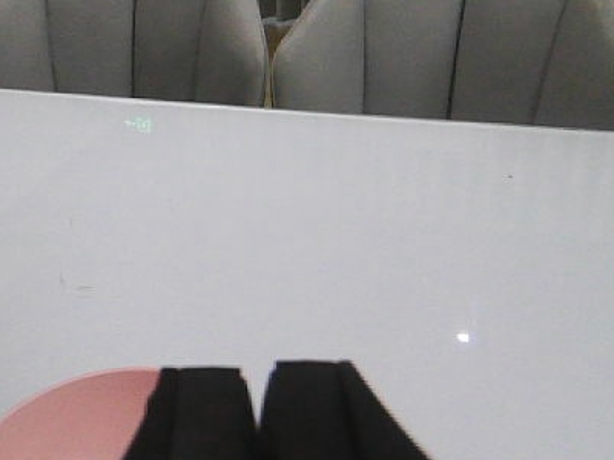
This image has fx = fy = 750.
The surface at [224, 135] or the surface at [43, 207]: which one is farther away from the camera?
the surface at [224, 135]
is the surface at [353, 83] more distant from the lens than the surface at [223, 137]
yes
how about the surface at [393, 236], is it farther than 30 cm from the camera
yes
